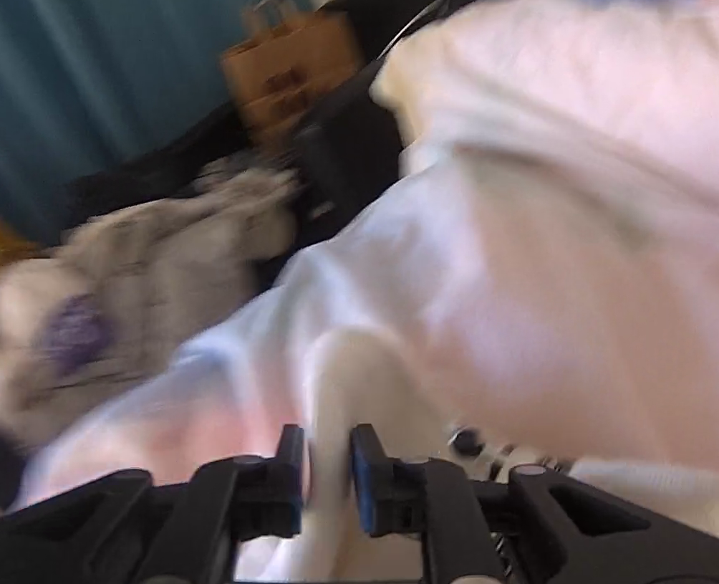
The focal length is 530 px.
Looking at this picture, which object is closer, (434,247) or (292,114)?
(434,247)

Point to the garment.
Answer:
[339,383]

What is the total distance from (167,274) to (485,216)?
59.7 cm

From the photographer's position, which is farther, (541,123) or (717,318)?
(541,123)

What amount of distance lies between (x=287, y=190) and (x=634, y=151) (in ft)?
2.541

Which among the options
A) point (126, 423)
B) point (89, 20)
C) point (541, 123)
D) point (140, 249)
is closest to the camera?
point (126, 423)

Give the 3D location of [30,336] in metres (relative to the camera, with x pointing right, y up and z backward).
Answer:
(-0.465, -0.060, -0.650)

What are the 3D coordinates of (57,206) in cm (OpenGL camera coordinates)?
(-68.9, 20.3, -107.3)

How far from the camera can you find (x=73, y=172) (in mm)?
1091

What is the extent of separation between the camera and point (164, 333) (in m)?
0.719

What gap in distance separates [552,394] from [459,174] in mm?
178

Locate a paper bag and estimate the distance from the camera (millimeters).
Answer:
(286,67), 1120 millimeters

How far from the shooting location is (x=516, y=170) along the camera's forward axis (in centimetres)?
31.4

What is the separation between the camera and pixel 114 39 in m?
1.111

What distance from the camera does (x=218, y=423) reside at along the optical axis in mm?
227

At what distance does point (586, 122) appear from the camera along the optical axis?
11.49 inches

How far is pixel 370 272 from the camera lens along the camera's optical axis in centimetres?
25.1

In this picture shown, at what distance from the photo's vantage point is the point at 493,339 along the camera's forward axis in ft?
0.626

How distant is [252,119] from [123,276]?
614 mm
